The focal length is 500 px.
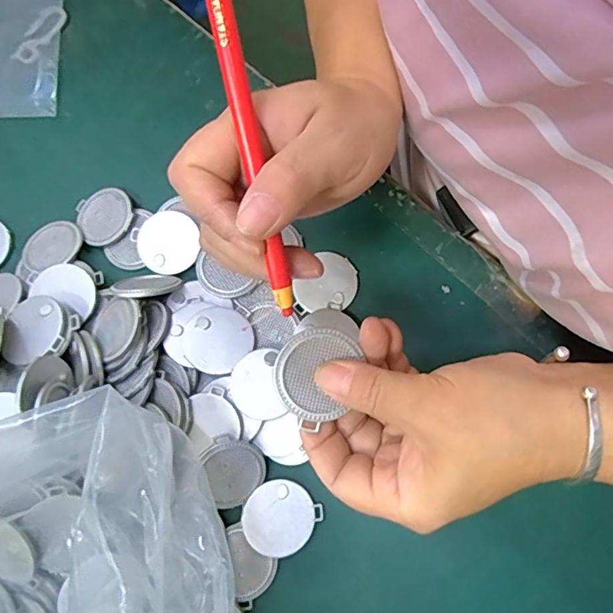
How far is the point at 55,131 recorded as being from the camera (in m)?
0.393

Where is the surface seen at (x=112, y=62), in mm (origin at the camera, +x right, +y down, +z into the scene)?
(-139, -180, 396)

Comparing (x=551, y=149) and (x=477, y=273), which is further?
(x=477, y=273)

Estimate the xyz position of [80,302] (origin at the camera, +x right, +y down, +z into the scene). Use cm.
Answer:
(-13.6, -0.3, 33.6)

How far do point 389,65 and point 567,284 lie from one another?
0.137 m

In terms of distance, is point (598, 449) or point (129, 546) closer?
point (598, 449)

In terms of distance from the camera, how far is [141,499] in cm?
23.8

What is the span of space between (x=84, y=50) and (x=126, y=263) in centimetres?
17.2

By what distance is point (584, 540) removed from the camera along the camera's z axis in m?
0.271

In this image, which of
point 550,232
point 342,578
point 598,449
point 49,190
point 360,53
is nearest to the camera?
point 598,449

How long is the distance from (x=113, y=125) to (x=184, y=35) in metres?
0.086

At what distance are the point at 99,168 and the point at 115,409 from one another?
199 mm

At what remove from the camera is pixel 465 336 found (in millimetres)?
304

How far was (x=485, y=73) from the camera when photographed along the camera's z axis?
191 mm

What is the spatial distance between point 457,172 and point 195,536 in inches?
8.46

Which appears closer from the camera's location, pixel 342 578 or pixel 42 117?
pixel 342 578

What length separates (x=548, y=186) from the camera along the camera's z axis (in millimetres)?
202

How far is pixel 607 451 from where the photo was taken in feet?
0.587

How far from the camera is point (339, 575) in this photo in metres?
0.289

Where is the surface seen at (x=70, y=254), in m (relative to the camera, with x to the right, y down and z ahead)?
(-0.151, -0.034, 0.356)

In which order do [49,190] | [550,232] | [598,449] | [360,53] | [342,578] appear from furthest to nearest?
[49,190] → [342,578] → [360,53] → [550,232] → [598,449]

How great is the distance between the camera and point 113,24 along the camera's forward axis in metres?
0.403

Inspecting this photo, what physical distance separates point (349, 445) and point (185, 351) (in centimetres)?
12.6
